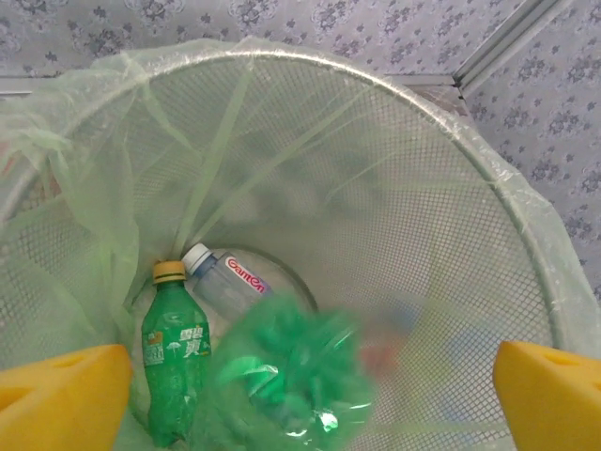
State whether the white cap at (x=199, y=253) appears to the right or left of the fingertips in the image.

left

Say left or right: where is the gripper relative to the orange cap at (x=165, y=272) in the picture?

right

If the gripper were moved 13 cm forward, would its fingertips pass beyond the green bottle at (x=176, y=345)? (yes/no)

no

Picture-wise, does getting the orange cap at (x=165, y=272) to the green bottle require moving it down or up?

down

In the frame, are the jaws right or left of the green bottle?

right

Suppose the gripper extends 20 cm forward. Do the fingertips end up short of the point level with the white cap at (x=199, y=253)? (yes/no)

yes

